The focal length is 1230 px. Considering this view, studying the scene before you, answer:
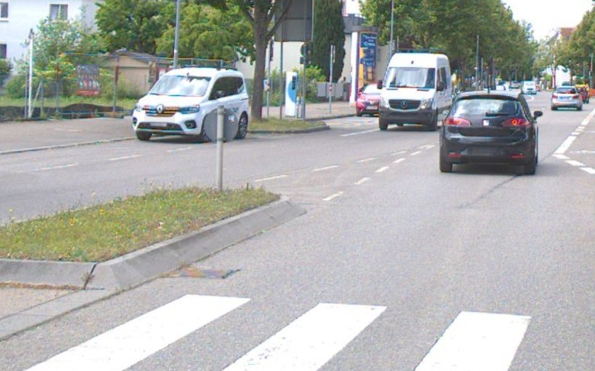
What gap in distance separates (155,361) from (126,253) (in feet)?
10.7

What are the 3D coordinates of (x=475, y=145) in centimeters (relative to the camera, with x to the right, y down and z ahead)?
(303, -65, 2087)

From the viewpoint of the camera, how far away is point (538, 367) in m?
6.83

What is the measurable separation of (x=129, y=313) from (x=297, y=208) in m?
6.24

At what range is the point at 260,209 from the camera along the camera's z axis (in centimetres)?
1370

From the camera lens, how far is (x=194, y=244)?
11058mm

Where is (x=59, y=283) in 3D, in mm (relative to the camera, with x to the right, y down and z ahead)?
(-1745, 677, 9413)

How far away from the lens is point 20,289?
9.26 m

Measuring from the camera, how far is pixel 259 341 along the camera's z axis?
7.49 m

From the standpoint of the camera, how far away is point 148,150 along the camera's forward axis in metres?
27.8

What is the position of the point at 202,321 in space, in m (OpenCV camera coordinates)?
(-0.60, 0.82, 8.07)

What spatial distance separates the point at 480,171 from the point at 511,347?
14596mm

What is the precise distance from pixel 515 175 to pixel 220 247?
1067cm

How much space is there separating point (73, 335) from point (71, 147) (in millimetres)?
21079

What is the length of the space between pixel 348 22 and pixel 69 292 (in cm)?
7009

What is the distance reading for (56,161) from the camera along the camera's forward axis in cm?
2432

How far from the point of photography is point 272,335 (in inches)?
301

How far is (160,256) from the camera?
1029cm
